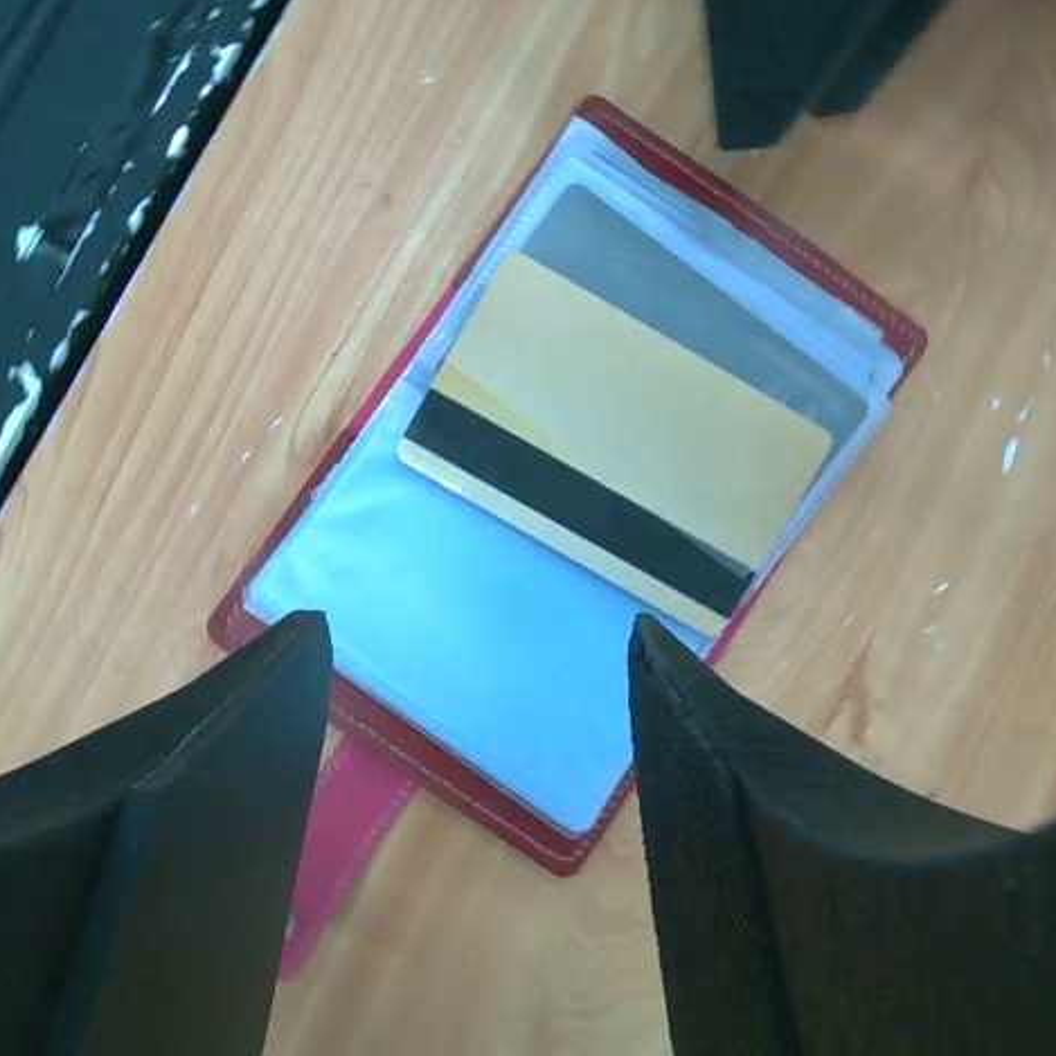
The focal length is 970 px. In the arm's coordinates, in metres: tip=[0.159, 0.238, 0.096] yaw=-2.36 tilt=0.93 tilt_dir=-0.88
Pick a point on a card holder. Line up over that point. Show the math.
Card holder: at (478, 584)
Spot straight below the gripper: (445, 618)
Gap right in the image ~ 0.006 m
Gap up in the image ~ 0.008 m
Image right, in the arm's axes = (cos(yaw), sin(yaw)) = (cos(-2.36), sin(-2.36)) = (-0.710, -0.704)
Image up, in the arm's axes = (-sin(yaw), cos(yaw)) = (0.704, -0.710)
Move = gap right * image right + gap up * image up = 0.006 * (-0.710, -0.704) + 0.008 * (0.704, -0.710) = (0.001, -0.010) m
New position = tip + move = (0.159, 0.238) + (0.001, -0.010) = (0.160, 0.228) m
Distance to move = sqrt(0.001**2 + (-0.010)**2) = 0.010 m
Lined up before the move (within 0.02 m)? 0.010 < 0.02, so yes
